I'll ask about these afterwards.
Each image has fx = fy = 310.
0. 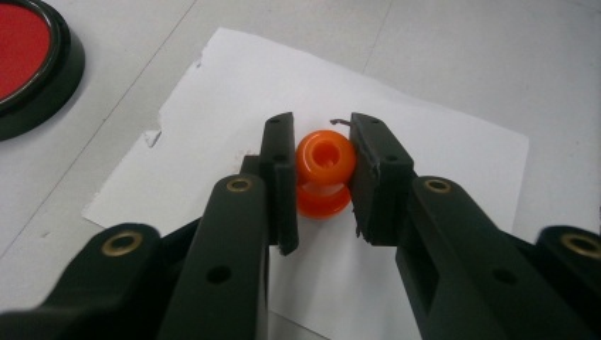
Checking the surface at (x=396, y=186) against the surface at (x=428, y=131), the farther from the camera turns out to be the surface at (x=428, y=131).
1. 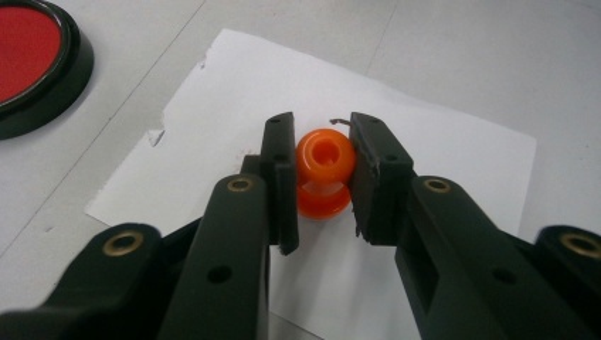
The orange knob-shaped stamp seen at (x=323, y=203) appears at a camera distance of 4.2 inches.
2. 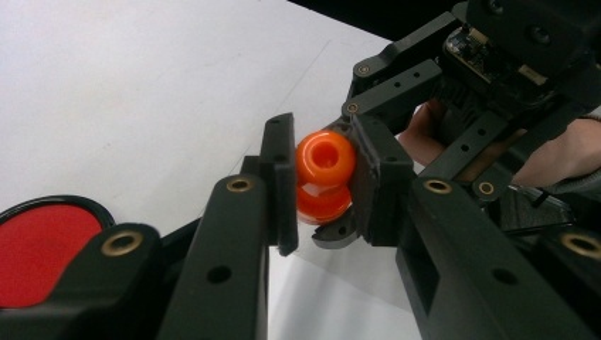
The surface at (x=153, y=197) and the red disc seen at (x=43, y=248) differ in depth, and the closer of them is the red disc seen at (x=43, y=248).
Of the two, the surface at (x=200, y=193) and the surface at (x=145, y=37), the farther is the surface at (x=145, y=37).
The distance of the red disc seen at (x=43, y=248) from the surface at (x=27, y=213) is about 1.0 inches.
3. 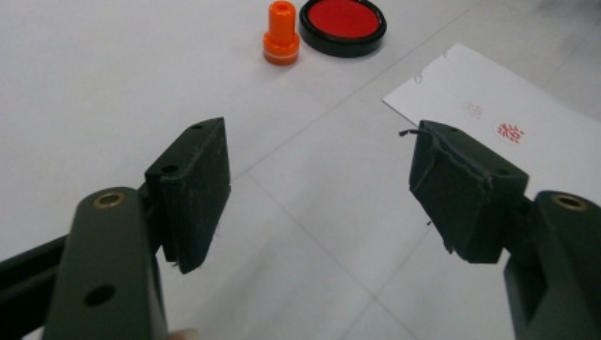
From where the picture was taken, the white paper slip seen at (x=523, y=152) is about 7.6 inches away.
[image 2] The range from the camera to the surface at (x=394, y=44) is 5.8 inches.
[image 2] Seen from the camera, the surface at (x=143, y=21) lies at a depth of 12.8 inches.
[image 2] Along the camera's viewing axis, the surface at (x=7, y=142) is 8.1 inches out.
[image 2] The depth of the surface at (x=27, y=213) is 6.6 inches.
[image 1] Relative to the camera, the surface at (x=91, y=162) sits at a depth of 4.8 inches.
